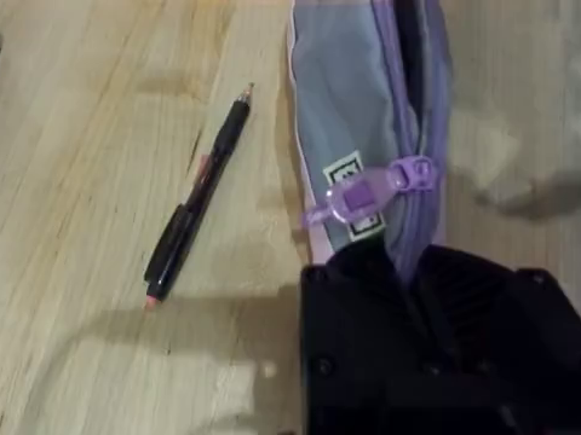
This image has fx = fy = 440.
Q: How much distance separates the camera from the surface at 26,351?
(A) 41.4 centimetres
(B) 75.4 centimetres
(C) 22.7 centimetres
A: C
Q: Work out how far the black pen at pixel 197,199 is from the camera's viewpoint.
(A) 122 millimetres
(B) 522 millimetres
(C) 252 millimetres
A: C
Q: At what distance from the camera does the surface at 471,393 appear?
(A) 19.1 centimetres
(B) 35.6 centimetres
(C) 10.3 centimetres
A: C
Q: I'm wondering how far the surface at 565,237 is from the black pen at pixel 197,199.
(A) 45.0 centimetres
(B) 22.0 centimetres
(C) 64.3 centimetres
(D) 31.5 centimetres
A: B
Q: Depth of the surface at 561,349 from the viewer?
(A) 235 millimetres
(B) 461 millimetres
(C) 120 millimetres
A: C
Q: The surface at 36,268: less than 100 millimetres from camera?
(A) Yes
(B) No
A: B
